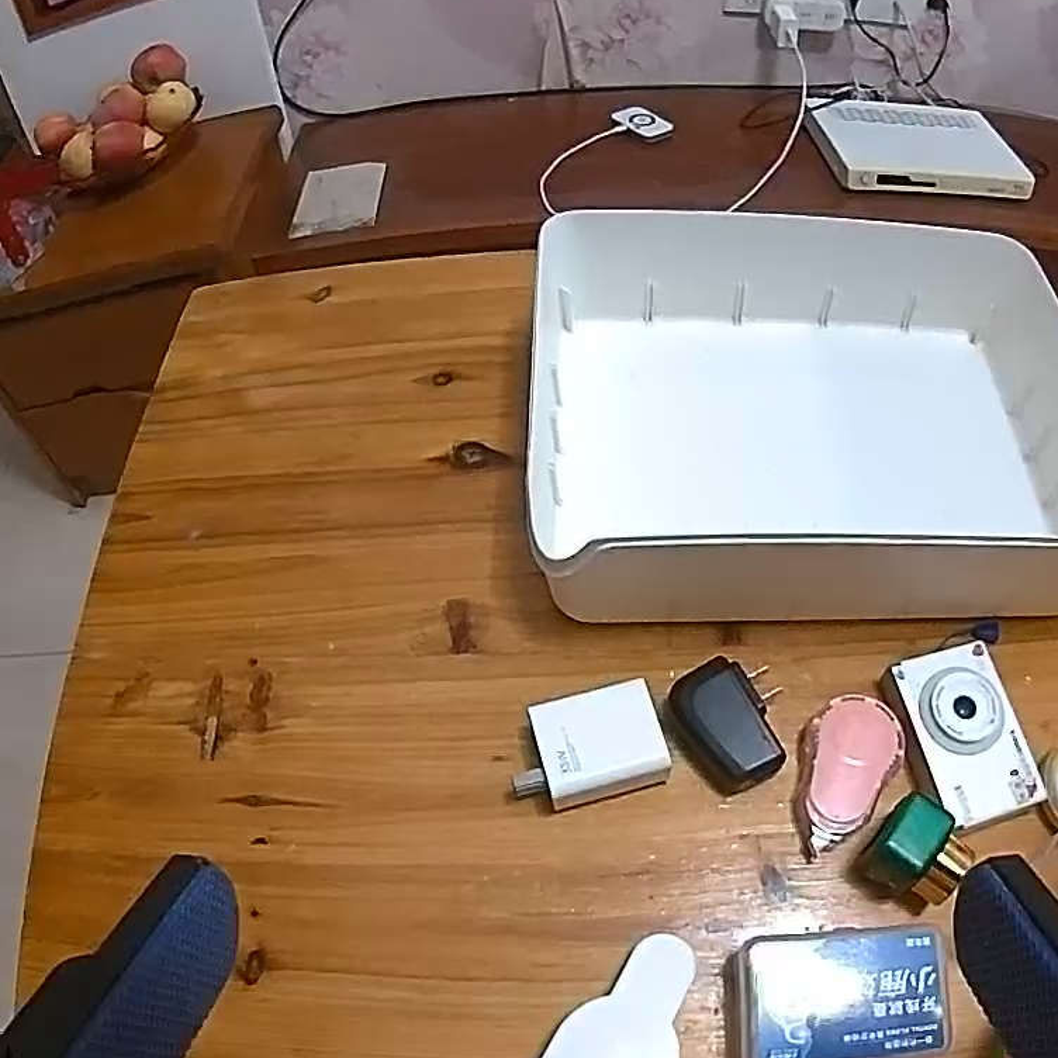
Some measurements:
teleop here, will the black plug adapter at pixel x=714, y=701 fit between the pads at 6 cm open? (Y/N)
Answer:
Y
What's farther from the viewpoint: the blue floss box at pixel x=854, y=993 or the white box at pixel x=777, y=415?
Answer:
the white box
Need the black plug adapter at pixel x=714, y=701's length. A rough figure will do.
Answer:
around 6 cm
how far away is the blue floss box at pixel x=854, y=993 from the white box at pixel x=777, y=415
A rough figure will do.
Answer:
around 33 cm
What's the distance from my viewpoint to the black plug adapter at pixel x=714, y=701? A rough figure will do.
Answer:
around 38 cm
